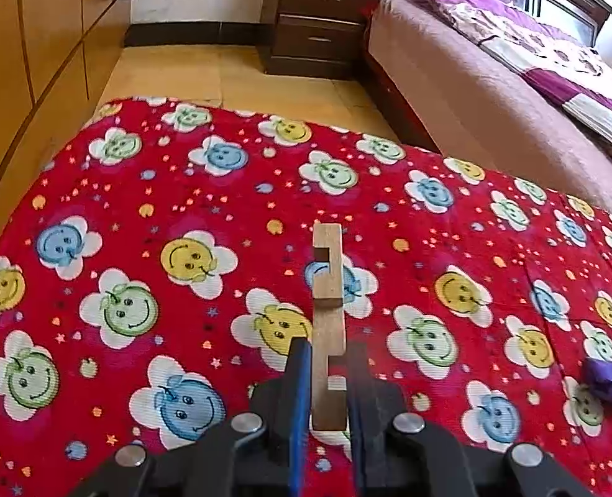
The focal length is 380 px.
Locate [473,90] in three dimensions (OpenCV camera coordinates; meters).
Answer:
(0.453, -0.439, 0.917)

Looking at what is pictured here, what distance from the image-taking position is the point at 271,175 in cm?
23.9

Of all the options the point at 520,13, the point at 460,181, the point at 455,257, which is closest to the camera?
the point at 455,257

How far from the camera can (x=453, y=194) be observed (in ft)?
0.874

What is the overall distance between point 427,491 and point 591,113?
1.109 meters

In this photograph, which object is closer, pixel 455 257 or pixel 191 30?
pixel 455 257

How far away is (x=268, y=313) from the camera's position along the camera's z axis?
0.176 metres

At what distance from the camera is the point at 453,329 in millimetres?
188

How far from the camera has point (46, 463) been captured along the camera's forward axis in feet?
0.354

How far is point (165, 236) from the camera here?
19.3 centimetres

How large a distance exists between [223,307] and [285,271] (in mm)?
38

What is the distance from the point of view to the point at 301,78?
1.536m

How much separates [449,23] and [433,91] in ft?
1.220

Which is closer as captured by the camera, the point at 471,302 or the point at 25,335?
the point at 25,335

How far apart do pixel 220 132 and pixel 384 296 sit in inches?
6.34

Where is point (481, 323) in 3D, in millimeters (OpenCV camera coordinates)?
(98, 42, 194)

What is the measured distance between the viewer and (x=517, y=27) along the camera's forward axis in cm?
128.1

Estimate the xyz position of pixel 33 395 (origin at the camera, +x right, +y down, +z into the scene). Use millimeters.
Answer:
(-118, 61, 123)

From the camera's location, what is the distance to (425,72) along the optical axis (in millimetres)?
1105

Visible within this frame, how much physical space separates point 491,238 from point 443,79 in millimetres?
979

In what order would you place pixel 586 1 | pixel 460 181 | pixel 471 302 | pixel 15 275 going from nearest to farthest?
pixel 15 275 → pixel 471 302 → pixel 460 181 → pixel 586 1

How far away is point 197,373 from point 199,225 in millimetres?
84

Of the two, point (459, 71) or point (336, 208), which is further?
point (459, 71)
